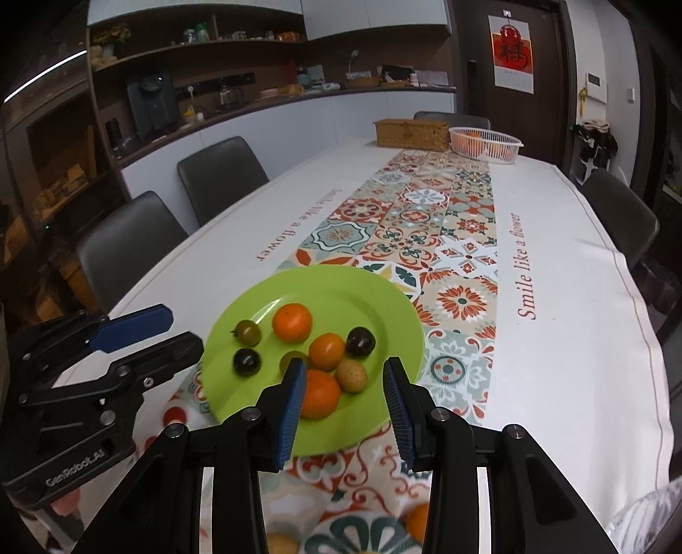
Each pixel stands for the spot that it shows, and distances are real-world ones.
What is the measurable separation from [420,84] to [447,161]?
1354mm

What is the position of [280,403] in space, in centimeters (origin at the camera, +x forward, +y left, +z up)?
(8.4, 2.2, -3.8)

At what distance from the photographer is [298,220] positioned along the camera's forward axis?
466 mm

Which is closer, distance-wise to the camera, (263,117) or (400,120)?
(400,120)

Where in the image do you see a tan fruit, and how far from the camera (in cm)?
(351, 375), 20.0 cm

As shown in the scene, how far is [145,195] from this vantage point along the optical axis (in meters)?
0.65

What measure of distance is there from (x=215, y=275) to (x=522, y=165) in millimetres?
922

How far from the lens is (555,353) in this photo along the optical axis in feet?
0.67

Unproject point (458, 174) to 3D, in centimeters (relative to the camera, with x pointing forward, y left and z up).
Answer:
(57.3, -28.7, 30.2)

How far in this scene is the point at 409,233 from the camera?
0.39 meters

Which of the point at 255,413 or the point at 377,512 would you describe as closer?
the point at 255,413

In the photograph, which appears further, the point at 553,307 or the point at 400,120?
the point at 400,120

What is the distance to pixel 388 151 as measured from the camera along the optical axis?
0.78 metres

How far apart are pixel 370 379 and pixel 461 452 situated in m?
0.16

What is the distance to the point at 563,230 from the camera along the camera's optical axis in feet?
1.18

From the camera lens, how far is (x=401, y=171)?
60.7 centimetres

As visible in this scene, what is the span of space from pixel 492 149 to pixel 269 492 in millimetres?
906

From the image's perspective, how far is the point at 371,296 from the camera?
277mm
